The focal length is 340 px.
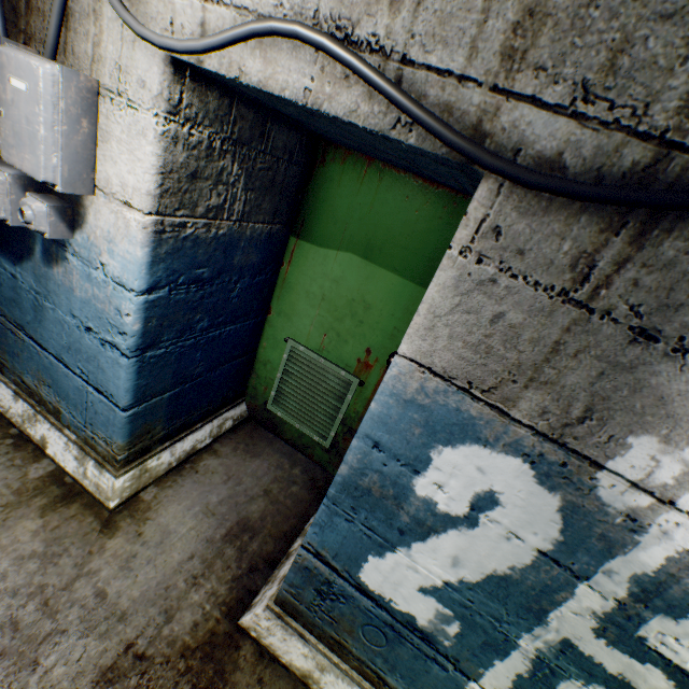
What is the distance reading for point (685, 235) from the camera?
70 centimetres

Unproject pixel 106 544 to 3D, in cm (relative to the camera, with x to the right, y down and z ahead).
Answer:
(-121, 101, 175)

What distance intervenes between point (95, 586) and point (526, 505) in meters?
1.90

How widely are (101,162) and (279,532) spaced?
2.10 metres

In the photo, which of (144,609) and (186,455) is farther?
(186,455)

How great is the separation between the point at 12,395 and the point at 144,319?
4.49 ft

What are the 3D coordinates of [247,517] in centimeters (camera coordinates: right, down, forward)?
(-60, 107, 213)

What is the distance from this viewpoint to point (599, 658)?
1029 millimetres

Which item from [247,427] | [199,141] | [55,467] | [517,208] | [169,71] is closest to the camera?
[517,208]

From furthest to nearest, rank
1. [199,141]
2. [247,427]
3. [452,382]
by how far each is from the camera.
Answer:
[247,427] > [199,141] > [452,382]

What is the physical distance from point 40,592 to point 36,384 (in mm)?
1117

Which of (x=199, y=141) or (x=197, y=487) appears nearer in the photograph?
(x=199, y=141)

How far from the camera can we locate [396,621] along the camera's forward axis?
4.38ft

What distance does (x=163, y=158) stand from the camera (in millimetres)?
1268

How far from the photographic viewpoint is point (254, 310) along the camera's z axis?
91.5 inches

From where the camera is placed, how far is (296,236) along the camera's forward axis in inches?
88.0

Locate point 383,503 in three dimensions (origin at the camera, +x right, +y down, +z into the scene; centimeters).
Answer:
(14, 56, 121)

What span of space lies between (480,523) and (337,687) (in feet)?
3.76

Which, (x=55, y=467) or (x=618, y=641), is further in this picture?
(x=55, y=467)

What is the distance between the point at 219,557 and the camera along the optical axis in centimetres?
188

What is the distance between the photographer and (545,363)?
0.88 metres

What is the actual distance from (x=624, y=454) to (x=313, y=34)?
1.28 metres

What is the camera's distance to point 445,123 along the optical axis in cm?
77
